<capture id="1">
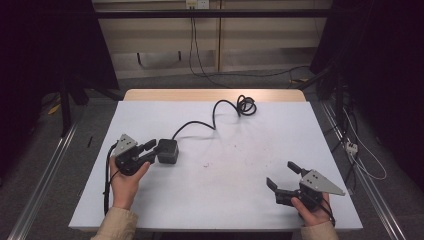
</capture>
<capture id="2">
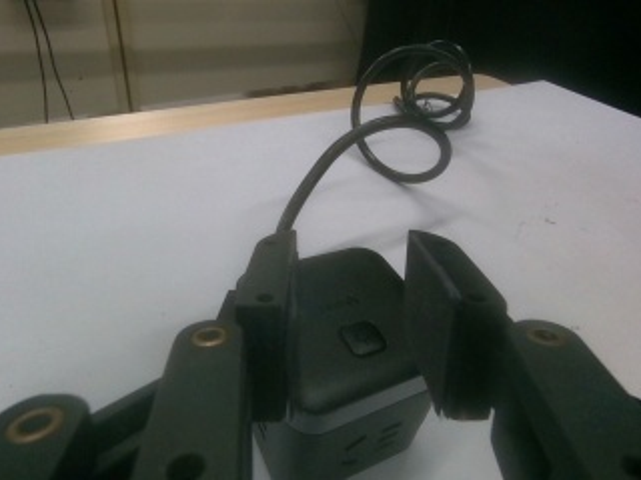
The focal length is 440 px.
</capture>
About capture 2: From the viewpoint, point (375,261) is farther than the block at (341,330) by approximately 30 mm.
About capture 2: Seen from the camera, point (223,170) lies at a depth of 315 mm.
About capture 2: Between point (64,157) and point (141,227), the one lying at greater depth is point (64,157).
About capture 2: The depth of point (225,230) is 262 mm.
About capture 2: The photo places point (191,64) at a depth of 1417 mm.
